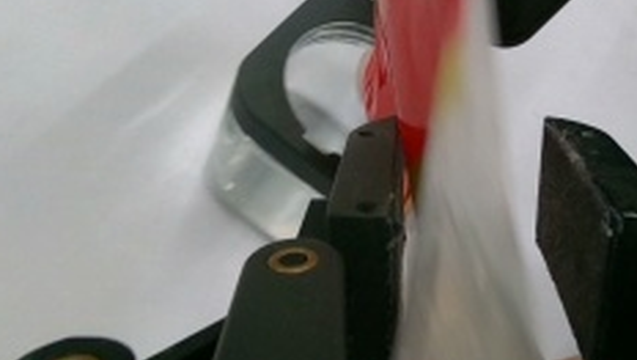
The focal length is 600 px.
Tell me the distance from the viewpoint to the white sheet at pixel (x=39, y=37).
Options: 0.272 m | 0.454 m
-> 0.272 m
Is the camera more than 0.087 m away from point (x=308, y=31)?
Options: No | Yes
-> Yes
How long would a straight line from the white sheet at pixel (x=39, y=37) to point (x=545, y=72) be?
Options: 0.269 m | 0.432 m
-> 0.269 m
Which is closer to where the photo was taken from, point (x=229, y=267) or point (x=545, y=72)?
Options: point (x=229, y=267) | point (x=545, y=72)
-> point (x=229, y=267)
